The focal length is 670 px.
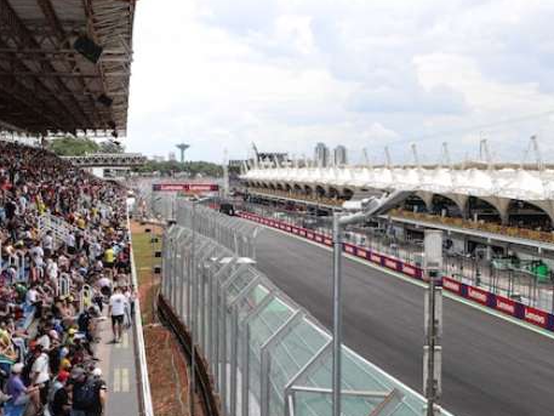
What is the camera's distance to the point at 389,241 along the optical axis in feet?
131

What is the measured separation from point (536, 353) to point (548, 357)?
0.47m

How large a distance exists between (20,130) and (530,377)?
239 feet

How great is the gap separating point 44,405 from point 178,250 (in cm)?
940

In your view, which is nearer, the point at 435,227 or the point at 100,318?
the point at 100,318

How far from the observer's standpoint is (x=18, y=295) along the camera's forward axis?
17246 mm

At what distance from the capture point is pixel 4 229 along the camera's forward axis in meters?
22.6

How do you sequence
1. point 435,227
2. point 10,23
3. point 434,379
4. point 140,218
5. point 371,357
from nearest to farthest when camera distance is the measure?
1. point 434,379
2. point 371,357
3. point 10,23
4. point 435,227
5. point 140,218

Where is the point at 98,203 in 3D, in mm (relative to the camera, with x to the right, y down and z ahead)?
(-12342, -360, 48383)

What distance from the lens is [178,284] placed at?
2147cm

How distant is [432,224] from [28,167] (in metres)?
29.6

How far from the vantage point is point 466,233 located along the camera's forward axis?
46919 millimetres

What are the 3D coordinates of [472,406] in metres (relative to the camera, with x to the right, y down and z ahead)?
(4.69, 4.78, 15.73)

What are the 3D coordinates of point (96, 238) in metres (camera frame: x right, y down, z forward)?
(-8.06, 1.35, 31.23)

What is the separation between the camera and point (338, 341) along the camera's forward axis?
566 cm

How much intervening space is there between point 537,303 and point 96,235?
1979cm

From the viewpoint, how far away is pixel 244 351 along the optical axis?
9807 millimetres

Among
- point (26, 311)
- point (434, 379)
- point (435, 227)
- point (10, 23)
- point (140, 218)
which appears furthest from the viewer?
point (140, 218)

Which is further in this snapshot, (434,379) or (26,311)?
(26,311)

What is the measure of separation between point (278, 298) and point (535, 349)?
1407cm

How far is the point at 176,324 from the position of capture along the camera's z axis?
21.9 m

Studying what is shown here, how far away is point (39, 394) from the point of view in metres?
12.0

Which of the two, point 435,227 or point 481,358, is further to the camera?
point 435,227
